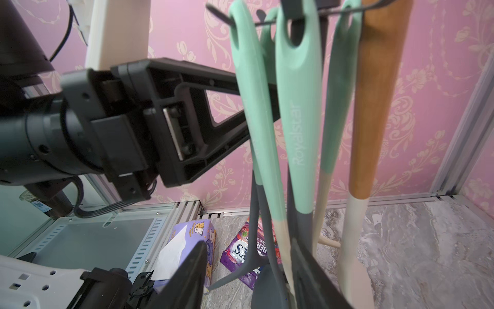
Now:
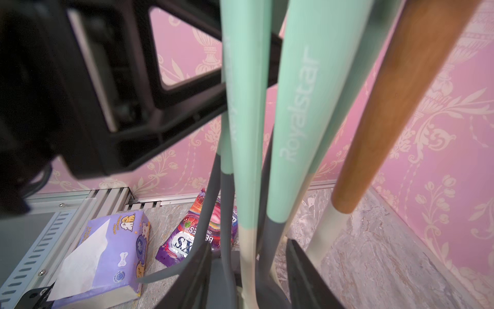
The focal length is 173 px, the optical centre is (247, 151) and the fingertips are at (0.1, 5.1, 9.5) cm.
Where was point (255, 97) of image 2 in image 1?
[266, 130]
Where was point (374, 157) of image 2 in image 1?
[369, 151]
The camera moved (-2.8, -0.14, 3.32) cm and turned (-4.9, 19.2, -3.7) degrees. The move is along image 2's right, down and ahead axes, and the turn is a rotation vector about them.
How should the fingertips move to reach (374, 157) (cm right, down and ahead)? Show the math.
Match in image 1: (369, 151)
Lens distortion: small
With the camera's turn undone = (369, 151) rotated by (4.9, -19.2, 3.7) degrees = (297, 142)
Disparity in x = 297 − 374 = -77 px
Pixels from centre = 297 − 247 = 50 px
Depth = (focal length × move right − pixels from centre × move ahead) ÷ disparity = (173 × (-2.8) − 50 × 3.32) ÷ (-77) = (-484.4 − 166) ÷ (-77) = -650.4 ÷ (-77) = 8.4 cm
Right of the camera = (x − centre x) × depth ÷ focal length = (374 − 247) × 8.4 ÷ 173 = 6.2 cm
Down from the camera = (y − centre y) × depth ÷ focal length = (157 − 151) × 8.4 ÷ 173 = 0.3 cm
From the fingertips = (right, down, depth) − fingertips = (6.2, 0.3, 8.4) − (0.1, 5.1, 9.5) = (6.1, -4.8, -1.1) cm
If I closed now, would that point be between the fingertips? no
